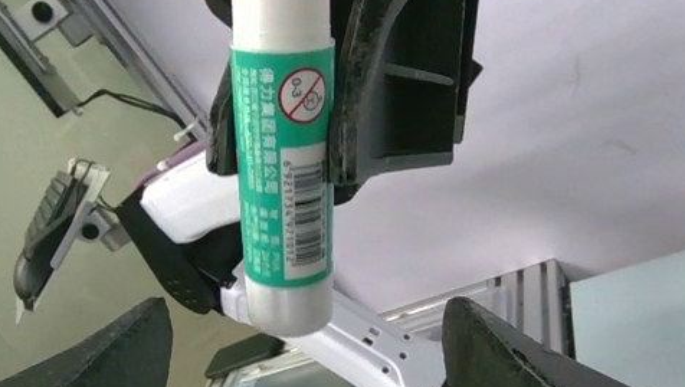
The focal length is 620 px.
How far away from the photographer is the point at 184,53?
0.704 metres

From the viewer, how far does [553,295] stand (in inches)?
27.89

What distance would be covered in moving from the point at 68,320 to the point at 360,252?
77.3cm

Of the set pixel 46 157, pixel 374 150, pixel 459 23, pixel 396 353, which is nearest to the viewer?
pixel 374 150

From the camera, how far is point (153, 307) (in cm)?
12.8

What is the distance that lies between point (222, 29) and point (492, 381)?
630 millimetres

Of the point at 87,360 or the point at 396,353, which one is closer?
the point at 87,360

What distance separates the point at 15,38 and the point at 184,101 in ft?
0.630

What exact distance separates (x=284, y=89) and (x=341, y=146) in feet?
0.051

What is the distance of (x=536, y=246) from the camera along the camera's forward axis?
76.2cm

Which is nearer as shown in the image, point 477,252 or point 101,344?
point 101,344

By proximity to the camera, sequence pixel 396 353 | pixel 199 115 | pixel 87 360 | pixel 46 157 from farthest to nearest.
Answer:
pixel 46 157 → pixel 199 115 → pixel 396 353 → pixel 87 360

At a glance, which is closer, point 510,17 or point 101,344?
point 101,344

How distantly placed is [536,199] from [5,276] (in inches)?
41.99

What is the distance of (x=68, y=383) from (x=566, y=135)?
66.2cm

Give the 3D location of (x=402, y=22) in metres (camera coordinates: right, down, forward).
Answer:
(0.017, -0.049, 0.182)

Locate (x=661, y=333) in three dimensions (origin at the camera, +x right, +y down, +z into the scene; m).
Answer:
(0.298, 0.131, 0.587)

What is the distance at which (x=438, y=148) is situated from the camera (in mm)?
182

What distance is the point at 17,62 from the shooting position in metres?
0.563

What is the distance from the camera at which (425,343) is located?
0.492 meters

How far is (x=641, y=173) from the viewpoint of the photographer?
2.237 ft

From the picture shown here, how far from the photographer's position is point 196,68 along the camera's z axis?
709mm

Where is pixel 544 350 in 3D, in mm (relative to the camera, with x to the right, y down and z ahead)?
(35, 27, 107)
